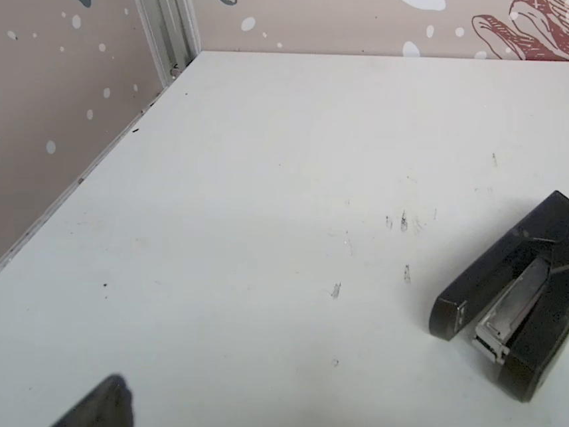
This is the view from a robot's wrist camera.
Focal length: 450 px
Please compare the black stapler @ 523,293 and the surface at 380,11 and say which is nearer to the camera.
The black stapler @ 523,293.

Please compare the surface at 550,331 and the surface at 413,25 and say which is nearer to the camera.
The surface at 550,331.

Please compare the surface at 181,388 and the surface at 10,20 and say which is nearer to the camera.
The surface at 181,388.

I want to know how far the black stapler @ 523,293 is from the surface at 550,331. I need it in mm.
21 mm.

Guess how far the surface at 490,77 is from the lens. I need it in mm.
377 mm.

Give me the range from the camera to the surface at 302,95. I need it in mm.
398 mm.

